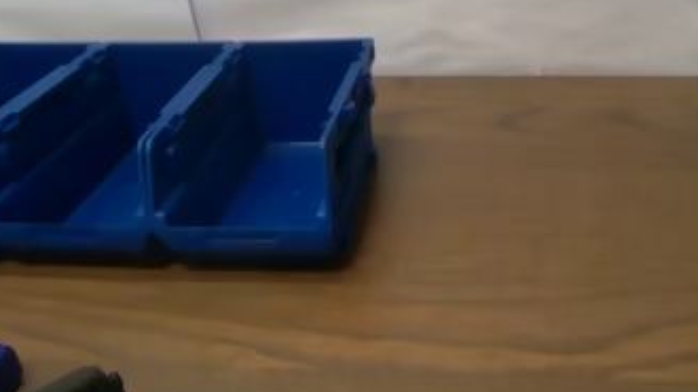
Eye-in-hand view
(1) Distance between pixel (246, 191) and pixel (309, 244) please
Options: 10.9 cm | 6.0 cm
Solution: 10.9 cm
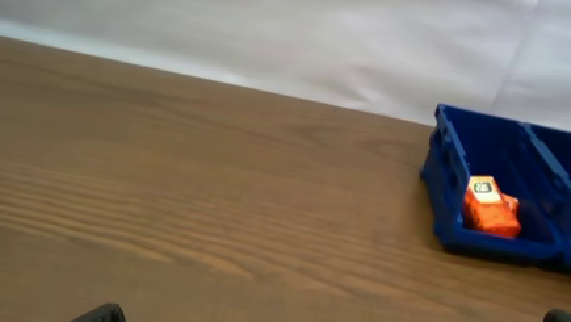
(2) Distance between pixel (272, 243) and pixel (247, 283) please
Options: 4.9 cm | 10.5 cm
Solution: 4.9 cm
